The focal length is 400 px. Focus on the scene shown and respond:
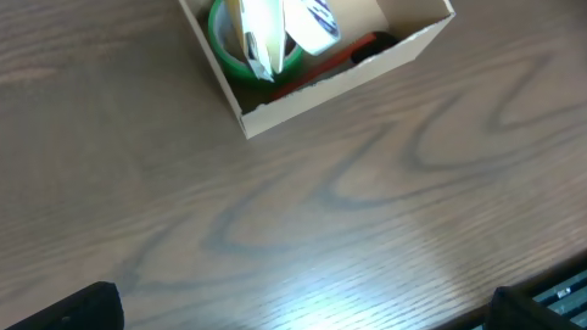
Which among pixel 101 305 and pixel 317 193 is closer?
pixel 101 305

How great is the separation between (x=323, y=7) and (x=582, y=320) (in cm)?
38.4

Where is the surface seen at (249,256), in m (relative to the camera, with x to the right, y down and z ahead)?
(-0.042, 0.087, 0.378)

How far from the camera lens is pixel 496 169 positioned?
39.9 centimetres

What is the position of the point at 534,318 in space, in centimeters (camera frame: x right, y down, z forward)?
(4.7, 3.0, 7.5)

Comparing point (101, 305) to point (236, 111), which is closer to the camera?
point (101, 305)

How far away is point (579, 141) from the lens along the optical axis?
1.333 feet

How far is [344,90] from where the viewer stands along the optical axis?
0.392 m

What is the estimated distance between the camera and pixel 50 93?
388 millimetres

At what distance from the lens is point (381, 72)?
1.291 ft

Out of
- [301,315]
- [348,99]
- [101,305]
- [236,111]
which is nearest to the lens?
[101,305]

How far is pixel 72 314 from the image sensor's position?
7.7 centimetres

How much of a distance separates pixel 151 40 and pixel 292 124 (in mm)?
165

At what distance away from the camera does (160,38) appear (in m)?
0.399

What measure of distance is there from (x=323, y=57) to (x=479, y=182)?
203 mm

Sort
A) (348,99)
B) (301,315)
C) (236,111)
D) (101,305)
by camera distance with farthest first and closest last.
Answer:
(348,99), (301,315), (236,111), (101,305)

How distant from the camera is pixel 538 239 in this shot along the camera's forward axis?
1.287ft

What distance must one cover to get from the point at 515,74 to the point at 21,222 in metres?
0.514

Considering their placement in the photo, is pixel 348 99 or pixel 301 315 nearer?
pixel 301 315

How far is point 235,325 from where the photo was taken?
37.0 centimetres

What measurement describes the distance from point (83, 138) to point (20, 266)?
0.131m

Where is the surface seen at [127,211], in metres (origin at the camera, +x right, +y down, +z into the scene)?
(-0.158, 0.044, 0.378)

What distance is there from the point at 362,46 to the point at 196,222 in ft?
0.779
